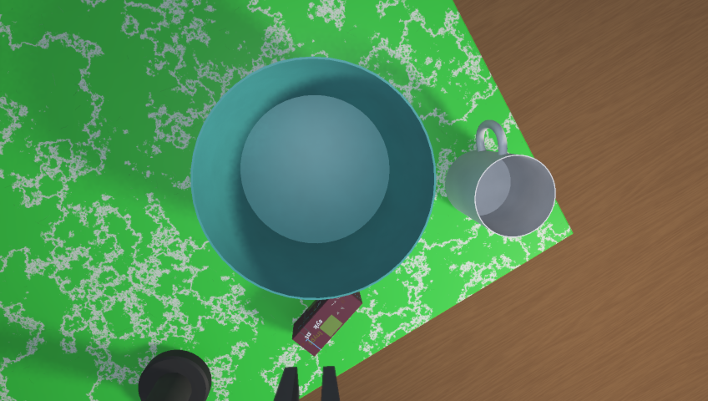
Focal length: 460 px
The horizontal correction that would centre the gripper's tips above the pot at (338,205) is 0.9 cm.
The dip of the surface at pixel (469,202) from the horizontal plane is 89 deg.
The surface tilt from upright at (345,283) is 8 deg.
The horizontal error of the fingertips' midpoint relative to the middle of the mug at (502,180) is 21.5 cm.
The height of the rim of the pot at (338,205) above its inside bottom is 12.6 cm.
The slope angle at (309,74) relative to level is 78 deg.
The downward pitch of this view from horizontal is 80 deg.
